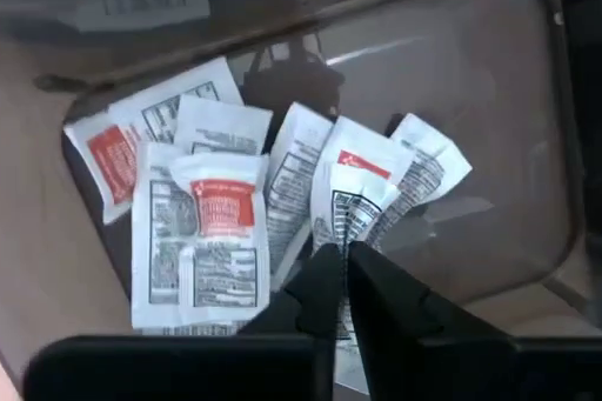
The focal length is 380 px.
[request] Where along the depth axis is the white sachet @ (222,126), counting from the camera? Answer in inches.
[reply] 5
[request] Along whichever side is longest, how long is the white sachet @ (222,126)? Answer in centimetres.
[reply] 3
